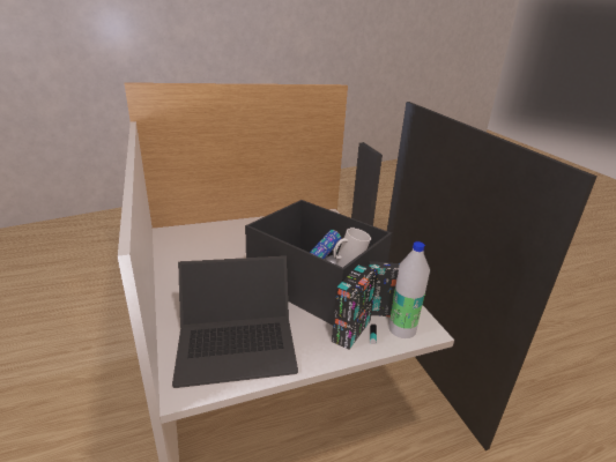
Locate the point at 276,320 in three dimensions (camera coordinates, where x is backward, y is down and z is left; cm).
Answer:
(-129.6, 28.0, 9.6)

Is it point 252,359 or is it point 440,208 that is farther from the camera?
point 440,208

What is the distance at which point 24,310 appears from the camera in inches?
93.30

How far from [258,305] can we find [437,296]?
3.156 feet

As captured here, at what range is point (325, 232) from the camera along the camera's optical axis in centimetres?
158.1

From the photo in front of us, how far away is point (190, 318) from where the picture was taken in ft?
4.123

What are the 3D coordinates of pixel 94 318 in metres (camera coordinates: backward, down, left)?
(-2.330, 0.479, 1.167)

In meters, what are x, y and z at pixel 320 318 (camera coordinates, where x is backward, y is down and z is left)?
(-1.325, 0.281, -0.042)

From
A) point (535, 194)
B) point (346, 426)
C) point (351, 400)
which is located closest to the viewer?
point (535, 194)

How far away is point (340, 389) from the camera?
6.382 feet

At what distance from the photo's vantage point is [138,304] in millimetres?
832

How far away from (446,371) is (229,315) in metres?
1.142

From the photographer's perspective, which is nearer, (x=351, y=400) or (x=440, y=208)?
(x=440, y=208)

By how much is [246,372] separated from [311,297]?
1.039 feet

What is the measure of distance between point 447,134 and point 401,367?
1.171 meters

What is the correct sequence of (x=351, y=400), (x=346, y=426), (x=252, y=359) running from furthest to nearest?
(x=351, y=400) → (x=346, y=426) → (x=252, y=359)

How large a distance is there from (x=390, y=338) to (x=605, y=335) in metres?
1.868

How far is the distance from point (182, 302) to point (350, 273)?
20.12 inches

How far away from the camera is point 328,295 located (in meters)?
1.263

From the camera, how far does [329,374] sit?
3.743 feet

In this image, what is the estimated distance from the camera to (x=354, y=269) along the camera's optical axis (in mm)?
1224

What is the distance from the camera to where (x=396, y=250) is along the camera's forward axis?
218.7 centimetres
